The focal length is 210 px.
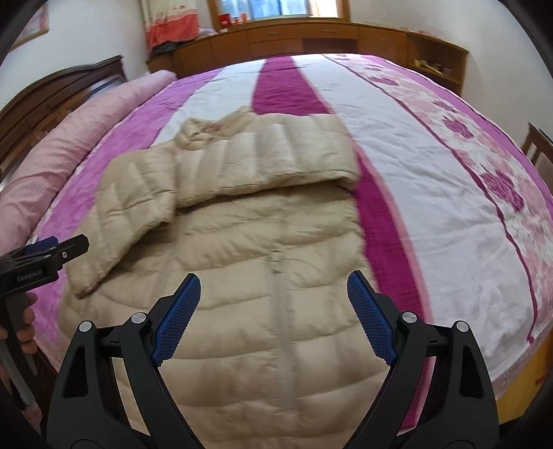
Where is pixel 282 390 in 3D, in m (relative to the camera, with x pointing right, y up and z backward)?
(0.007, -0.136, -0.128)

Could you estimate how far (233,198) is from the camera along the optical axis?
0.26 meters

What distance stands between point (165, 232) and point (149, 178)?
92 millimetres

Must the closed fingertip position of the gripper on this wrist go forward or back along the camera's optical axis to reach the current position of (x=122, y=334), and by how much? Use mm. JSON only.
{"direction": "back", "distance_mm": 73}

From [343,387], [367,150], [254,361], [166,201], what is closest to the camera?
[343,387]

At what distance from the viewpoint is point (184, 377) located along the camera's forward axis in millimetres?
130

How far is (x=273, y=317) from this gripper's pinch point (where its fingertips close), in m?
0.06

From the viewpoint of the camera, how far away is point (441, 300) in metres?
0.15

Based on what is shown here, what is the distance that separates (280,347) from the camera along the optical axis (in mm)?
147

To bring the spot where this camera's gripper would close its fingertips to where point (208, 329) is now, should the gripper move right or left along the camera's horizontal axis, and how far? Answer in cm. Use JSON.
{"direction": "left", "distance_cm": 5.7}

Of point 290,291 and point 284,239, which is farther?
point 284,239

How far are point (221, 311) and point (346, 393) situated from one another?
128 mm

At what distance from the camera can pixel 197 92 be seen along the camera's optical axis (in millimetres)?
757

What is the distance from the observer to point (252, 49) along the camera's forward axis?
1.59 meters

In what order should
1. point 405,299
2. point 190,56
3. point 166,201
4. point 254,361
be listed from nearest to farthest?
point 254,361, point 405,299, point 166,201, point 190,56

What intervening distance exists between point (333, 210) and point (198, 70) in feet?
7.73

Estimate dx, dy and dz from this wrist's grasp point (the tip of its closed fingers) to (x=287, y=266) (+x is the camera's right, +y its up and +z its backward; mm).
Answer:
(12, -8, -68)

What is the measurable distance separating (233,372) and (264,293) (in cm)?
7.7

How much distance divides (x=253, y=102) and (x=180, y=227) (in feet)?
1.46

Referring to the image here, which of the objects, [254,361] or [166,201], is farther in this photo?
[166,201]

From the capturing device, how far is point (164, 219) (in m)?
0.23

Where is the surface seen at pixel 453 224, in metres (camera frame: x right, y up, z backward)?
(0.236, -0.006, -0.200)

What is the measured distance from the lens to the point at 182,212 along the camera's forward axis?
0.27 meters

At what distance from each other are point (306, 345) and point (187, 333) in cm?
10.3

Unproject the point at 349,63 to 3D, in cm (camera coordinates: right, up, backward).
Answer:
(38.9, 80.6, -80.7)

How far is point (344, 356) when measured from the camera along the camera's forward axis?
129 mm
